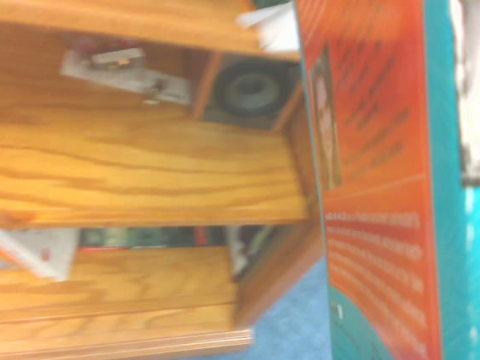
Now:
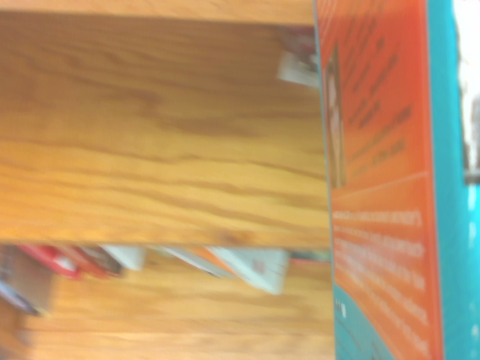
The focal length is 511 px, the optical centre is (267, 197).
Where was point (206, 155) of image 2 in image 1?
out of view
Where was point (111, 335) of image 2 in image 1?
out of view
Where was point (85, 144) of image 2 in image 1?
out of view
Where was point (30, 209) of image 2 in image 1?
out of view
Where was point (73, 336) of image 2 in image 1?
out of view
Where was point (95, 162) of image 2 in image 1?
out of view
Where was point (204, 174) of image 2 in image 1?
out of view
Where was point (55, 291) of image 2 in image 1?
out of view
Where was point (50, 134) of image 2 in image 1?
out of view
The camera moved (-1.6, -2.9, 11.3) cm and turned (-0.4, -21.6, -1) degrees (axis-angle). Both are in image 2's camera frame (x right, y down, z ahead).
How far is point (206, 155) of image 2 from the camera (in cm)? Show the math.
In image 1: out of view, so can't triangulate
Depth by eye ≈ 64.5 cm
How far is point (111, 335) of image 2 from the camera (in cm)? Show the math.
In image 1: out of view, so can't triangulate
Depth by eye ≈ 89.7 cm
